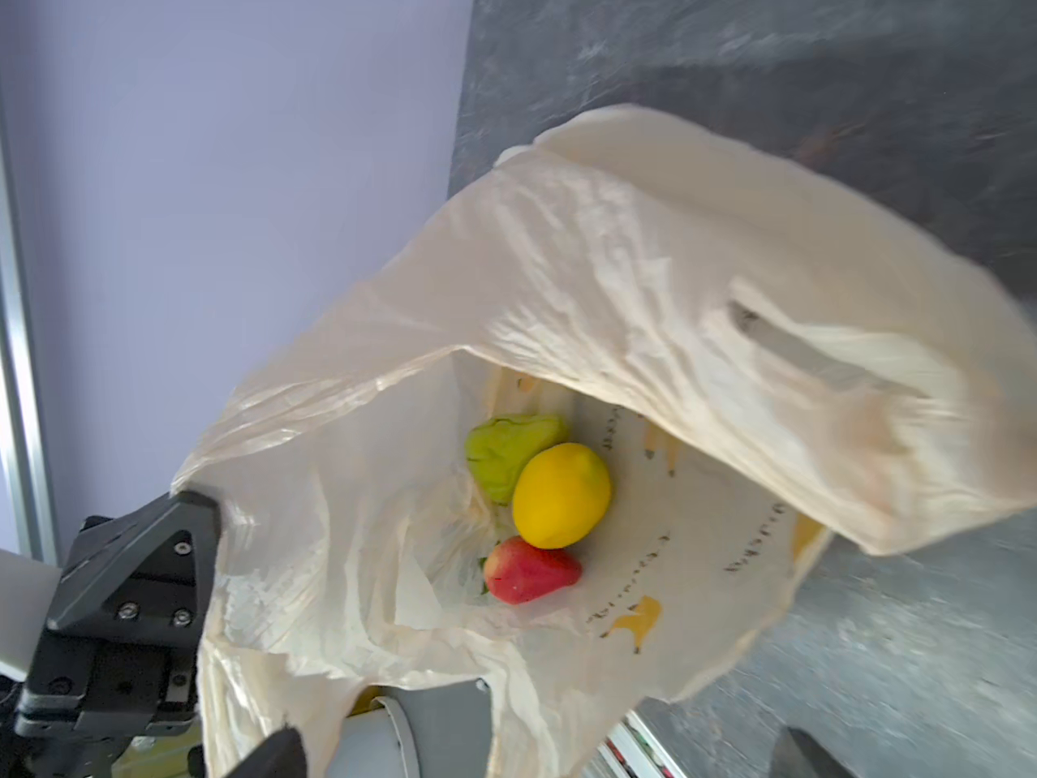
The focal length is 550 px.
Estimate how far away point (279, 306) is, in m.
0.605
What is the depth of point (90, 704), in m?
0.230
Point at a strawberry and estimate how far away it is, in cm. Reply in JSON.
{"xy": [529, 566], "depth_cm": 40.1}
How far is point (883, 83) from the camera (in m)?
0.243
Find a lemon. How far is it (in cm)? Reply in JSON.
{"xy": [561, 493], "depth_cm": 37.5}
